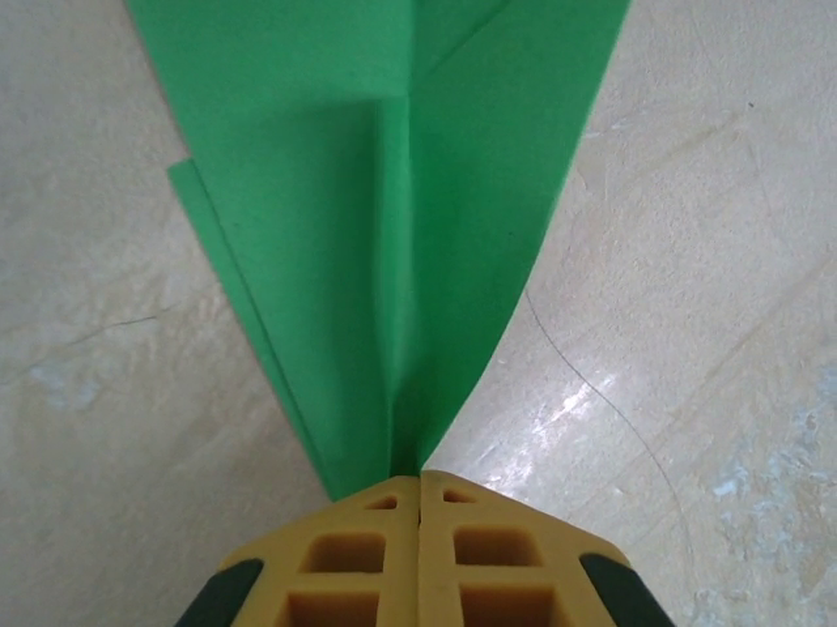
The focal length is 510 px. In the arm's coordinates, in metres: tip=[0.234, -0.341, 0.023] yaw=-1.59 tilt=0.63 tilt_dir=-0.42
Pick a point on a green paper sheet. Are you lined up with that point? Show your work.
Green paper sheet: at (382, 144)
Spot straight below the gripper: (408, 488)
Offset right in the picture ≈ -0.007 m
Offset up in the picture ≈ 0.068 m
Picture right, in the arm's axes = (cos(yaw), sin(yaw)) = (cos(-1.59), sin(-1.59)) = (-0.019, -1.000)
Picture up, in the arm's axes = (-sin(yaw), cos(yaw)) = (1.000, -0.019)
Move = offset right × picture right + offset up × picture up = -0.007 × (-0.019, -1.000) + 0.068 × (1.000, -0.019) = (0.068, 0.006) m
New position = tip + move = (0.234, -0.341) + (0.068, 0.006) = (0.302, -0.335) m
Length of the move = √(0.068² + 0.006²) = 0.068 m
Lined up (within 0.02 m)? 0.068 ≥ 0.02, so no
